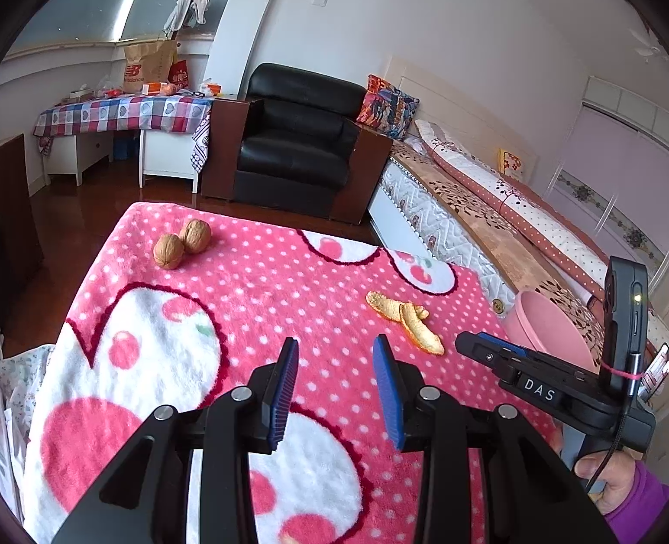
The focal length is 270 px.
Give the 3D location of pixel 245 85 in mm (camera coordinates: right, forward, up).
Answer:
(-604, 1418, 1267)

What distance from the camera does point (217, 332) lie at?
0.200 meters

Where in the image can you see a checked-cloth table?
[126, 115]

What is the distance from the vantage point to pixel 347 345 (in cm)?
23.6

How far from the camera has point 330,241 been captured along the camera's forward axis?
33.4 cm

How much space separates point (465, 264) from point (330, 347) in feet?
2.140

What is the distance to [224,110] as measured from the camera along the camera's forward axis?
0.988 meters

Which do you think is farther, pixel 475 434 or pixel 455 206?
pixel 455 206

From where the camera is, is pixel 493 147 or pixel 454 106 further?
pixel 493 147

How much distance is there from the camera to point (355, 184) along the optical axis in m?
1.335

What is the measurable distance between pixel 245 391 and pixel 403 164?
1.250m

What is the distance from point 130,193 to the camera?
1.117 m

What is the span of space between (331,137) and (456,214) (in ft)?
3.461

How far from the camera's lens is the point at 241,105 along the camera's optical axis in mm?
987

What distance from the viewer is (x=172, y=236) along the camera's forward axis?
0.222m

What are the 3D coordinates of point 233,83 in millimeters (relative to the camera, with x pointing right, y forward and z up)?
(-674, 1355, 1255)

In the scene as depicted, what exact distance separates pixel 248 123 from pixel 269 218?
1.639 feet

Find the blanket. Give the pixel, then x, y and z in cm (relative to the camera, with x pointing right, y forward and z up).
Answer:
(247, 292), at (-8.2, 24.2, -1.9)

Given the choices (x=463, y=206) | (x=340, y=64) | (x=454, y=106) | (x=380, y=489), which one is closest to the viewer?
(x=380, y=489)
